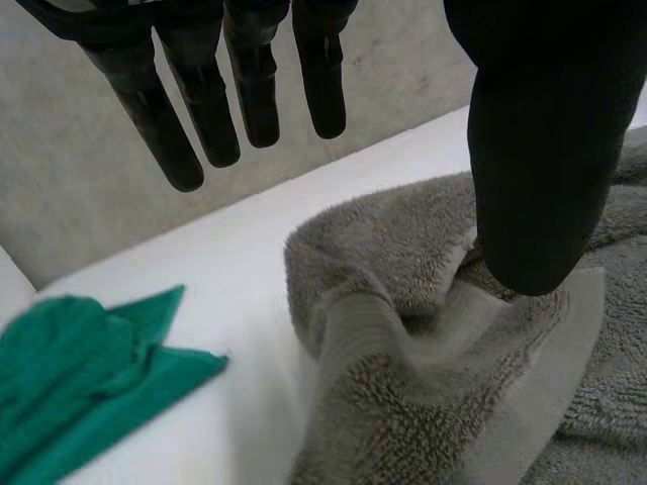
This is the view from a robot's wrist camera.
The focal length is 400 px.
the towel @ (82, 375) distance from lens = 294 millimeters
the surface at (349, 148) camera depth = 750 millimeters
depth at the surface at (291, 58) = 667 millimeters
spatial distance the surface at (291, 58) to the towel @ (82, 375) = 571 millimeters
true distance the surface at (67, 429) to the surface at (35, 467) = 25 millimeters
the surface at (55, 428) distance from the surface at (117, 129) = 494 millimeters
